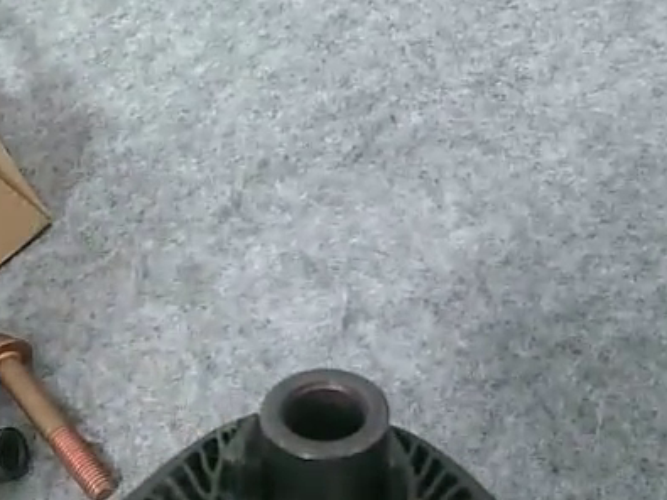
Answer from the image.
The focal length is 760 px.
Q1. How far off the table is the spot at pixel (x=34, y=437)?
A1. 0 centimetres

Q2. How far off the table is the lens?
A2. 23 centimetres

